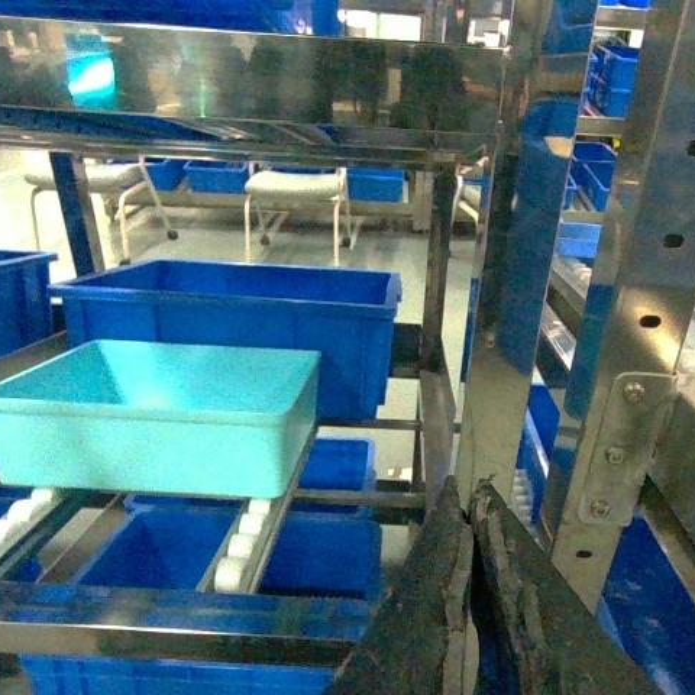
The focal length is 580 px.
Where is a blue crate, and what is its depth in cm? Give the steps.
Location: (317, 322)
Endpoints: (66, 318), (390, 347)
Size in pixels = √((390 − 66)² + (347 − 318)²) = 325 px
Physical size ≈ 46.4 cm
Distance = focal length × physical size ÷ size in pixels = 580 × 46.4 ÷ 325 = 82.8 cm
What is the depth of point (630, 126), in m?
0.317
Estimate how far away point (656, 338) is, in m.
0.348
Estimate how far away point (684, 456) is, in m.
0.351
